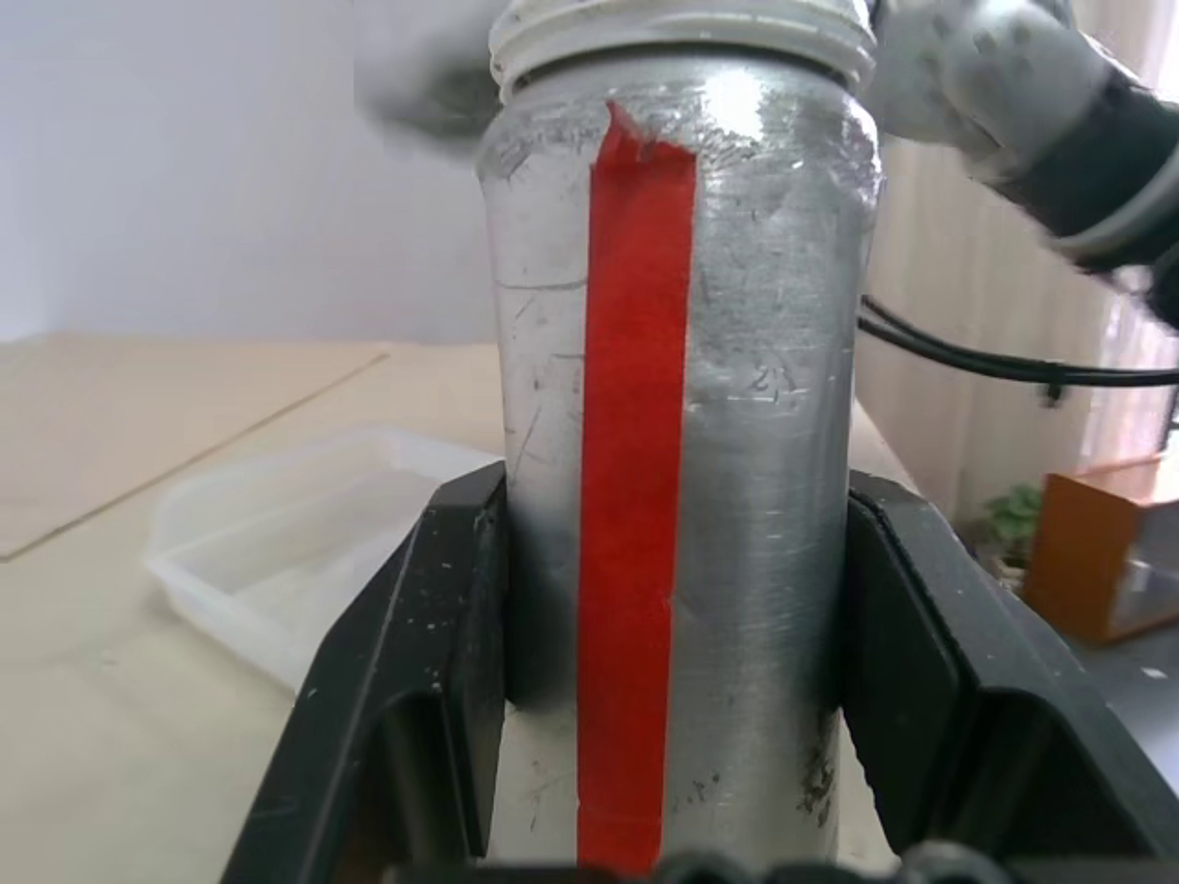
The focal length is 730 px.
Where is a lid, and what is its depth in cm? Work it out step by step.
Location: (538, 32)
Edges: (492, 50), (872, 36)
Size in the image = √((872 - 492)² + (50 - 36)²) = 380 px
Physical size ≈ 3.8 cm
Distance = focal length × physical size / size in the image = 730 × 3.8 / 380 = 7.3 cm
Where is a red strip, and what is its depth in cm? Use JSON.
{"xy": [645, 179], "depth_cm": 6.6}
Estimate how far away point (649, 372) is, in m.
0.068
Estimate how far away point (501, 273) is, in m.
0.079
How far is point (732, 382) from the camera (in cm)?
6.8
